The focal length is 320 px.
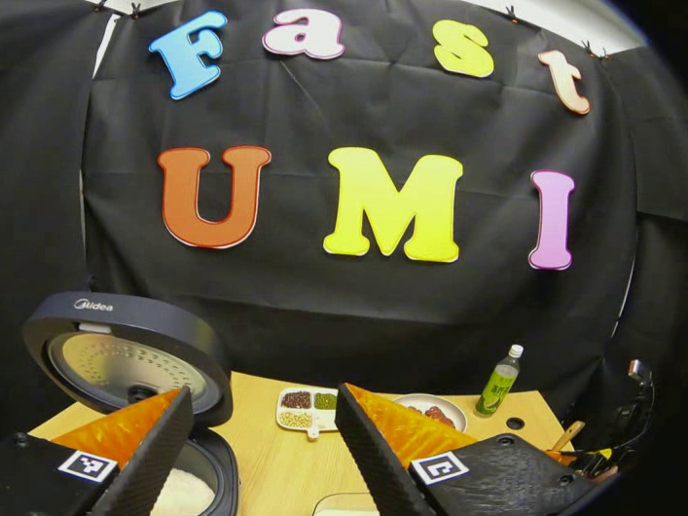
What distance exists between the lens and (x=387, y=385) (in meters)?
0.822

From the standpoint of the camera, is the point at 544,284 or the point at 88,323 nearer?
the point at 88,323

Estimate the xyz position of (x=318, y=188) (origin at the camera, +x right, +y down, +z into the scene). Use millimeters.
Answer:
(-57, -191, 734)

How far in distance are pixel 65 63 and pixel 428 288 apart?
1.280 metres

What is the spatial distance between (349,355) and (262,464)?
1.393 ft

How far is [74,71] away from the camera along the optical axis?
483 mm

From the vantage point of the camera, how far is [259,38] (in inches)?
25.02

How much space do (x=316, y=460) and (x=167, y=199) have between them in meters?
0.782

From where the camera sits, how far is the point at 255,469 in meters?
0.397

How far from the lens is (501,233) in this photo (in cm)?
73.8

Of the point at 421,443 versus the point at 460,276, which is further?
the point at 460,276

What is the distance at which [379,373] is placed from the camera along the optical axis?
81.2 cm

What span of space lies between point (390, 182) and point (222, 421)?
0.664 meters

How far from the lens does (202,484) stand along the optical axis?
0.979 ft

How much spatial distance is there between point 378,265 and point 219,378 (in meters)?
0.575

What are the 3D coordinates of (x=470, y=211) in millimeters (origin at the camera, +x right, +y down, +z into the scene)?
(332, -132, 751)

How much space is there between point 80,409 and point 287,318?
0.570 m

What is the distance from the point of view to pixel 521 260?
2.409ft

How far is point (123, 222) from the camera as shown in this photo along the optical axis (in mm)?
699

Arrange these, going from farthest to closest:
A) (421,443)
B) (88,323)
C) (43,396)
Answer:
(43,396) > (88,323) > (421,443)

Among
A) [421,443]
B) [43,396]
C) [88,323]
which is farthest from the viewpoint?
[43,396]

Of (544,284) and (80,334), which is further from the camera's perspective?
(544,284)

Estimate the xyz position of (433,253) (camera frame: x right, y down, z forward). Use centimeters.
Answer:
(23.0, -1.3, 77.2)
